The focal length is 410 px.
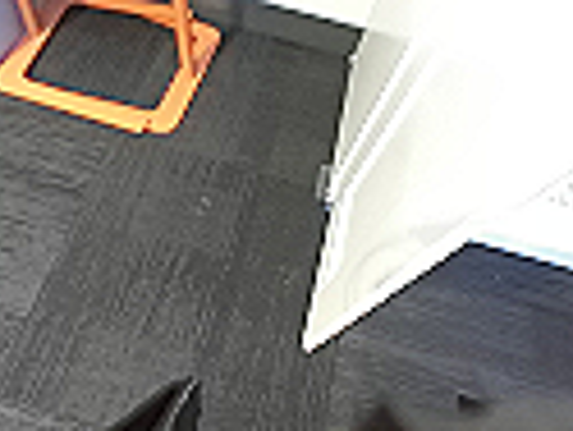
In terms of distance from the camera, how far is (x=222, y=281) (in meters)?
0.849

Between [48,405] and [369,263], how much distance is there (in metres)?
0.599

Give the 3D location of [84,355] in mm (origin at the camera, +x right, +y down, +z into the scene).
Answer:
(-374, 260, 721)

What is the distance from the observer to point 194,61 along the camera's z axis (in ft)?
3.493

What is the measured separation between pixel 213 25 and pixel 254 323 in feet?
2.896

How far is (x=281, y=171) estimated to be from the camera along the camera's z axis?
1.013m

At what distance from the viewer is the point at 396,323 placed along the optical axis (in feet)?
2.931

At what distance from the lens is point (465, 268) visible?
996 mm

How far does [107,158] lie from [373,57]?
0.640m

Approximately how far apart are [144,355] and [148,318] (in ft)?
0.230

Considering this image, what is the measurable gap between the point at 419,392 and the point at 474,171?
0.596 m

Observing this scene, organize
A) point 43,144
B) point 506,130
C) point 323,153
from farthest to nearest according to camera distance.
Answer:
point 323,153
point 43,144
point 506,130

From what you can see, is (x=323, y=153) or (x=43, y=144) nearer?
(x=43, y=144)

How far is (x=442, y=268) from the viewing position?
0.982 metres

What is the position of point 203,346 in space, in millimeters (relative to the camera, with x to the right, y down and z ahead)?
(-161, 254, 780)

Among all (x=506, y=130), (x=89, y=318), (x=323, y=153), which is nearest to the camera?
(x=506, y=130)

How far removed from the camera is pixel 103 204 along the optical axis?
0.869 meters

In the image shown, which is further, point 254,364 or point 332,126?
point 332,126

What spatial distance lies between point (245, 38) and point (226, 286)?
2.480 feet

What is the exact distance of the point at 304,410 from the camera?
30.32 inches

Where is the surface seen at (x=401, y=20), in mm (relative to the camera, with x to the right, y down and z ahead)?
(205, -352, 774)

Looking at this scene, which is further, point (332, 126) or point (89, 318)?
point (332, 126)

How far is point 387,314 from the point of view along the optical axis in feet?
2.949
